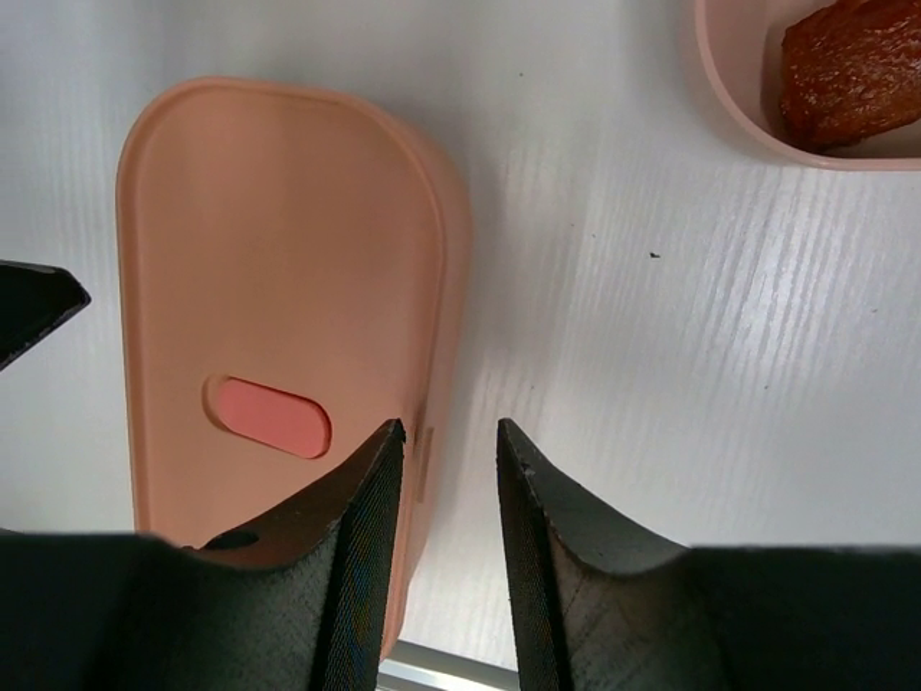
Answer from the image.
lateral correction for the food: right
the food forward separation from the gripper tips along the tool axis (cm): 6.4
